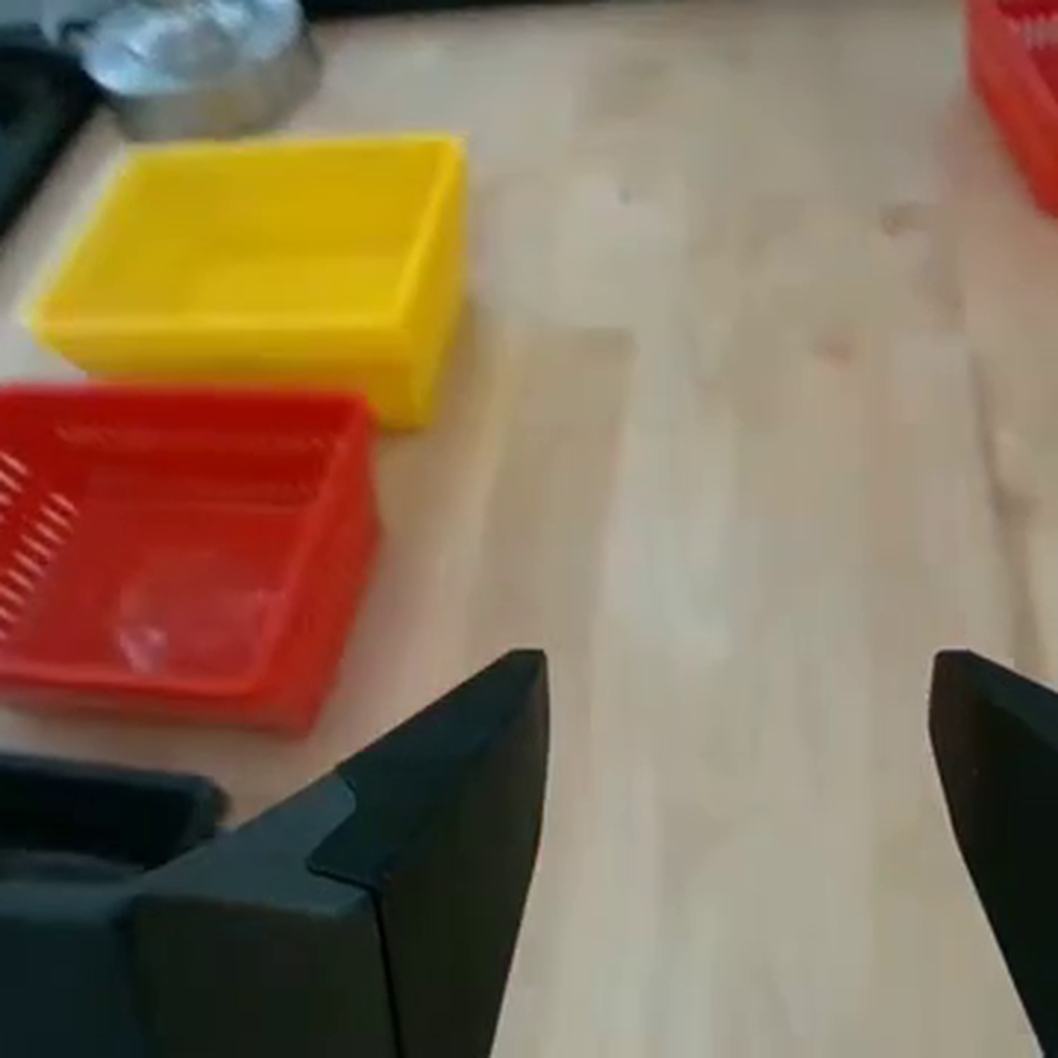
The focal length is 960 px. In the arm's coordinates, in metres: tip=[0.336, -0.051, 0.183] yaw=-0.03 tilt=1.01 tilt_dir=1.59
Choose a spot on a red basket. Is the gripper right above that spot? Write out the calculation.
Red basket: pixel (119, 571)
Going straight down, the gripper lands at: (738, 1026)
Offset right in the image ≈ -0.224 m
Offset up in the image ≈ 0.156 m
Image right, in the arm's axes = (cos(yaw), sin(yaw)) = (cos(-0.03), sin(-0.03)) = (1.000, -0.030)
Image up, in the arm's axes = (-sin(yaw), cos(yaw)) = (0.030, 1.000)
Move = offset right * image right + offset up * image up = -0.224 * (1.000, -0.030) + 0.156 * (0.030, 1.000) = (-0.219, 0.163) m
New position = tip + move = (0.336, -0.051) + (-0.219, 0.163) = (0.117, 0.112) m
Length of the move = sqrt((-0.219)^2 + 0.163^2) = 0.273 m
Lined up (within 0.02 m)? 0.273 >= 0.02, so no
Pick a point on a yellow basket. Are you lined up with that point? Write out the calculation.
Yellow basket: pixel (263, 268)
Going straight down, the gripper lands at: (738, 1026)
Offset right in the image ≈ -0.201 m
Offset up in the image ≈ 0.314 m
Image right, in the arm's axes = (cos(yaw), sin(yaw)) = (cos(-0.03), sin(-0.03)) = (1.000, -0.030)
Image up, in the arm's axes = (-sin(yaw), cos(yaw)) = (0.030, 1.000)
Move = offset right * image right + offset up * image up = -0.201 * (1.000, -0.030) + 0.314 * (0.030, 1.000) = (-0.192, 0.320) m
New position = tip + move = (0.336, -0.051) + (-0.192, 0.320) = (0.144, 0.269) m
Length of the move = sqrt((-0.192)^2 + 0.320^2) = 0.373 m
Lined up (within 0.02 m)? 0.373 >= 0.02, so no
